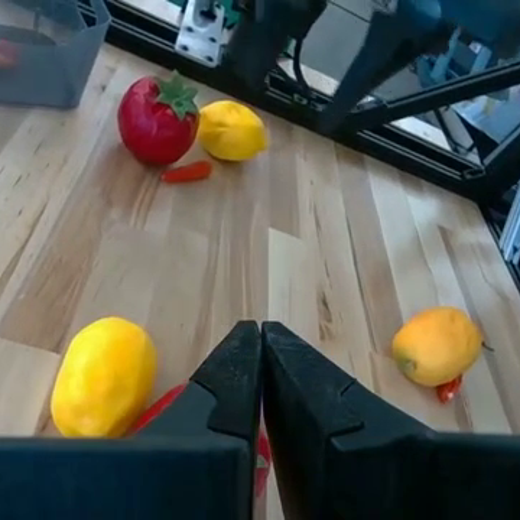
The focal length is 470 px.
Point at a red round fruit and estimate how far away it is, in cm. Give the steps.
Position in the image: (158, 113)
Endpoints: (155, 78), (159, 164)
Apparent span = √((159 - 155)² + (164 - 78)²) = 86 px
Physical span ≈ 6.8 cm
Distance = focal length · physical span / apparent span = 470 · 6.8 / 86 = 37.2 cm
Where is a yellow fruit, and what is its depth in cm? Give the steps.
Position in the image: (104, 383)
Endpoints: (62, 366), (148, 395)
Apparent span = √((148 - 62)² + (395 - 366)²) = 91 px
Physical span ≈ 4.4 cm
Distance = focal length · physical span / apparent span = 470 · 4.4 / 91 = 22.7 cm
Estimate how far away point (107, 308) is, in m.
0.299
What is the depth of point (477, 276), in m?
0.505
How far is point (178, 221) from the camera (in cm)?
37.6
